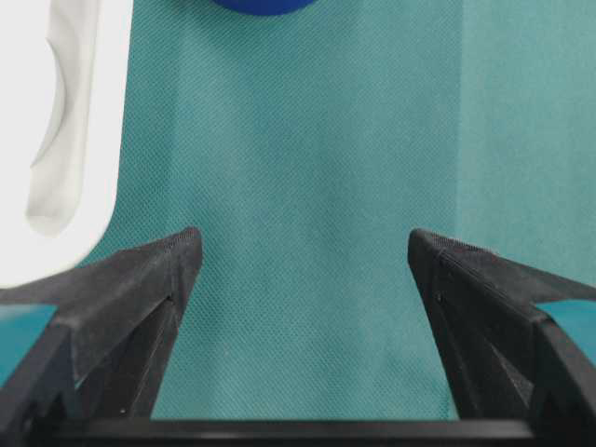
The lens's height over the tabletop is twenty-three centimetres.
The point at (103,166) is four centimetres above the tabletop.
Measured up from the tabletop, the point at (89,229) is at four centimetres.
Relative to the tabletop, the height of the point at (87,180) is four centimetres.
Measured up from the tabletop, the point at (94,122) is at four centimetres.
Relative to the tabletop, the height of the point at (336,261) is zero centimetres.
